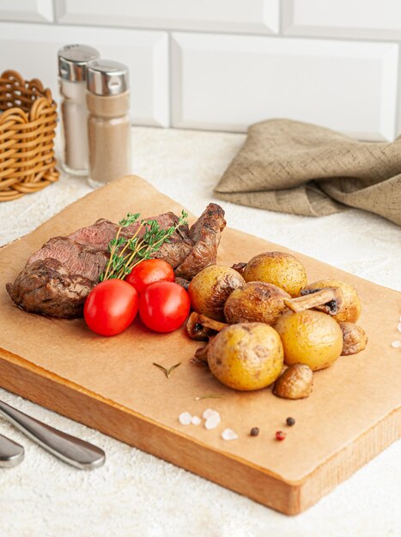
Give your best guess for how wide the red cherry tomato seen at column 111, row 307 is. approx. 28 mm
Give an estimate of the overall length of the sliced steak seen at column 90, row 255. approx. 134 mm
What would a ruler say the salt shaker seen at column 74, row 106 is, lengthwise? approx. 95 mm
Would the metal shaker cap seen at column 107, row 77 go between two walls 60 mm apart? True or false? true
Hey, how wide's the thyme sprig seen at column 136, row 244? approx. 27 mm
